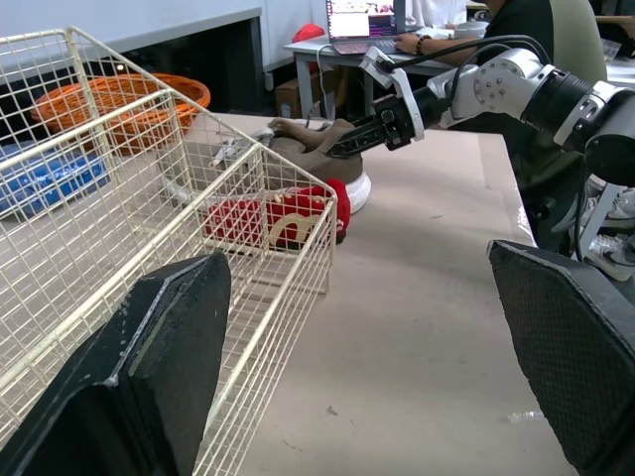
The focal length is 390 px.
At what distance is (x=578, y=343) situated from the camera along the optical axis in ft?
0.217

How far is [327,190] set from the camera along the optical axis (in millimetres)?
322

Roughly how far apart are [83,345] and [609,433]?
8.5 cm

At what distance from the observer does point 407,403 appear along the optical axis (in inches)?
11.03

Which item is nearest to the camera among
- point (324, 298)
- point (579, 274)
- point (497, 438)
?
point (579, 274)

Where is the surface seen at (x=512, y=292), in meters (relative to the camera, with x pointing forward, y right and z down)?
(0.090, 0.045, 0.013)

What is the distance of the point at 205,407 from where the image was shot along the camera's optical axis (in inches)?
3.05

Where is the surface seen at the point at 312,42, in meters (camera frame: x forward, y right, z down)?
(1.358, -0.026, -0.683)

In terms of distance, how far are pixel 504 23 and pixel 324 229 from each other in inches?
31.00

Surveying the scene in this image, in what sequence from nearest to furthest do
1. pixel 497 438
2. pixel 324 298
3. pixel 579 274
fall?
pixel 579 274 < pixel 497 438 < pixel 324 298

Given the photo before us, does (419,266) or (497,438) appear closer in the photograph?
(497,438)

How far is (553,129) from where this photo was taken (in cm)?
35.9

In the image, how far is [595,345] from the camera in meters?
0.062

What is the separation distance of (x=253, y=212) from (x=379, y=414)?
0.212m

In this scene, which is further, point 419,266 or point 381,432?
point 419,266

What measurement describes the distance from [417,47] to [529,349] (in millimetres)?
1269

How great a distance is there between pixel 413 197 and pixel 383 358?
26.4 cm

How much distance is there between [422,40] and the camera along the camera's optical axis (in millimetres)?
1153

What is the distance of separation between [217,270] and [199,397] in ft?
0.090

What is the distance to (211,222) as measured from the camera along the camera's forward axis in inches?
14.90

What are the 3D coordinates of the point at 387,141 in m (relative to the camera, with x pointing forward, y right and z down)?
(0.438, 0.077, -0.107)

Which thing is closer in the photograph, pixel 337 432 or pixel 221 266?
pixel 221 266

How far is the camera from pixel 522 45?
0.383 m
